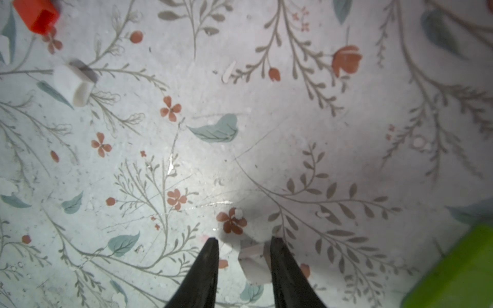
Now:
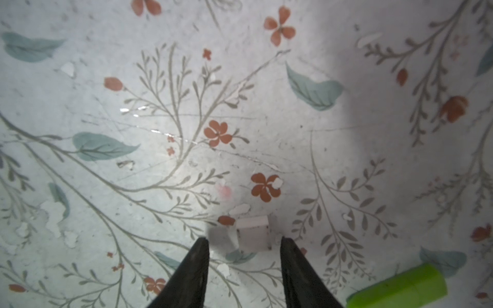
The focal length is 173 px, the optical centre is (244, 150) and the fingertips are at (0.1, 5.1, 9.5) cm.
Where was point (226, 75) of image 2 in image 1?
[159, 158]
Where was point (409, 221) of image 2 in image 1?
[400, 186]
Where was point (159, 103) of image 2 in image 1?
[135, 198]
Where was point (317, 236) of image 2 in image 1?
[307, 245]
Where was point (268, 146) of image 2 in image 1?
[213, 188]
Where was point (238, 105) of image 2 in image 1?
[177, 172]
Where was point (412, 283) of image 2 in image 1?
[465, 260]
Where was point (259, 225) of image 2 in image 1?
[250, 256]
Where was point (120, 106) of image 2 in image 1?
[119, 212]
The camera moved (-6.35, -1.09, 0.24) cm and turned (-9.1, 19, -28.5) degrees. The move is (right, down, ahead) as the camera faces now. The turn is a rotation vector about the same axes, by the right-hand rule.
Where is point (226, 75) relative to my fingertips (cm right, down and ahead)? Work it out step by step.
Same point in image 1: (159, 158)
Lens distortion: small
Corrected for the turn = (159, 158) rotated by (9.1, -19, 28.5) degrees = (86, 59)
Disparity in x = 86 - 226 = -140 px
Pixels from centre = 86 - 244 = -158 px
Depth = (focal length * move right - pixels from centre * move ahead) / disparity = (173 * (-6.35) - (-158) * 0.24) / (-140) = (-1098.55 - (-37.92)) / (-140) = -1060.63 / (-140) = 7.6 cm
Right of the camera ≈ -0.8 cm
Down from the camera ≈ -3.1 cm
From the fingertips = (right, down, depth) - fingertips = (-0.8, -3.1, 7.6) - (0.1, 5.1, 9.5) = (-0.9, -8.2, -1.9) cm
Between the fingers? no
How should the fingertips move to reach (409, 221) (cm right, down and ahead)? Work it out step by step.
Same point in image 1: (400, 186)
Lens distortion: small
Corrected for the turn = (400, 186) rotated by (9.1, -19, 28.5) degrees = (295, 198)
Disparity in x = 295 - 409 = -114 px
Pixels from centre = 295 - 244 = 51 px
Depth = (focal length * move right - pixels from centre * move ahead) / disparity = (173 * (-6.35) - 51 * 0.24) / (-114) = (-1098.55 - 12.24) / (-114) = -1110.79 / (-114) = 9.7 cm
Right of the camera ≈ 9.4 cm
Down from the camera ≈ 3.7 cm
From the fingertips = (right, down, depth) - fingertips = (9.4, 3.7, 9.7) - (0.1, 5.1, 9.5) = (9.3, -1.4, 0.2) cm
Between the fingers? no
